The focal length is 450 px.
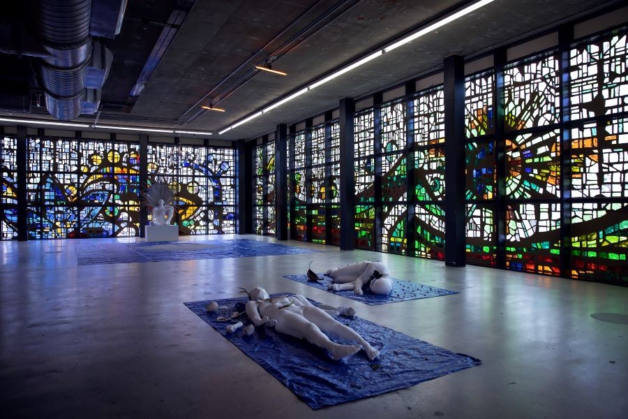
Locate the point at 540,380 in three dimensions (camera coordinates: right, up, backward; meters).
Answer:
(1.60, -1.21, -3.15)

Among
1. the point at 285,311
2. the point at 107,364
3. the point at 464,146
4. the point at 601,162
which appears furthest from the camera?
the point at 464,146

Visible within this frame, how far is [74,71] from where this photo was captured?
707cm

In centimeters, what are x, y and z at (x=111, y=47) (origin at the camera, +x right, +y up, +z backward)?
(-426, 341, -938)

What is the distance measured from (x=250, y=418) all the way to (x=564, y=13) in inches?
315

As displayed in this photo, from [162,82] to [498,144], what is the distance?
27.1ft

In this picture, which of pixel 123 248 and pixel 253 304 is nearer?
pixel 253 304

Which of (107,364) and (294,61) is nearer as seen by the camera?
(107,364)

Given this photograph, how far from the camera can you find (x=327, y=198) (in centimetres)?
1508

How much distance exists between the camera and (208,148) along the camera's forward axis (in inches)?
811

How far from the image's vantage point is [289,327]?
4176mm

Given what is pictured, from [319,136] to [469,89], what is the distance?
6587 millimetres

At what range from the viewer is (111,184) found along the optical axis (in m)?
18.7

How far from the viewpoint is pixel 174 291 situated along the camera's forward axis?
6.63 metres

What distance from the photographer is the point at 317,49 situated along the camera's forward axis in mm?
9109

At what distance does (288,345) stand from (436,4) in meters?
5.83

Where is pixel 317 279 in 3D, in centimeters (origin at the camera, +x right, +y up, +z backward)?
(6, -117, -745)

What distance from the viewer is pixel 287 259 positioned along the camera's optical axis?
35.2ft

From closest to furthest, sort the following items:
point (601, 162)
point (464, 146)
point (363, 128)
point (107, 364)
point (107, 364)
point (601, 162)
point (464, 146)
point (363, 128)

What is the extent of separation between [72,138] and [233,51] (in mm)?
12019

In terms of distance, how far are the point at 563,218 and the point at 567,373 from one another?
5.32 meters

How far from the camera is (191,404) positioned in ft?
9.20

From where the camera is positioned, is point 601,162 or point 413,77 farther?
point 413,77
